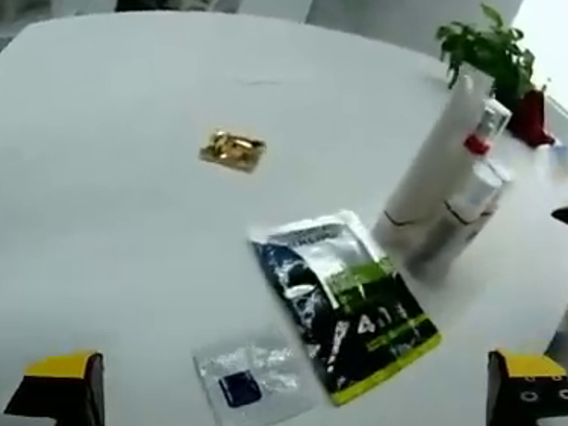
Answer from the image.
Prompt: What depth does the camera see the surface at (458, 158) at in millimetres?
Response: About 249 millimeters.

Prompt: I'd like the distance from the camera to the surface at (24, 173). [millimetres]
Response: About 252 millimeters.

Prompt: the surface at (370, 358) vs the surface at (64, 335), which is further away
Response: The surface at (370, 358).

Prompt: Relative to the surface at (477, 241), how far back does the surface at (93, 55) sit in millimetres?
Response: About 128 millimeters.

